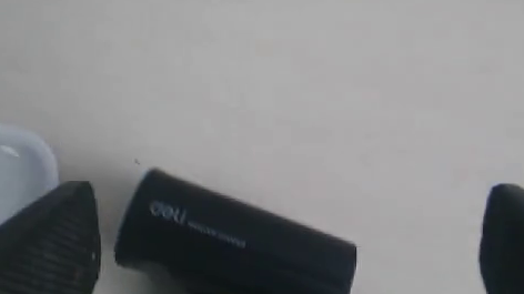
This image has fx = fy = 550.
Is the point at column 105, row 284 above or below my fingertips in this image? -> In the image, the point at column 105, row 284 is below the fingertips.
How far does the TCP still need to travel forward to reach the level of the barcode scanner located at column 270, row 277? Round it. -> Around 3 in to go.
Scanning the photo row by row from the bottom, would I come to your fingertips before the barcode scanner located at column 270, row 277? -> No.
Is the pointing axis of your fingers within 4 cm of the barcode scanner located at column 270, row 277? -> No.
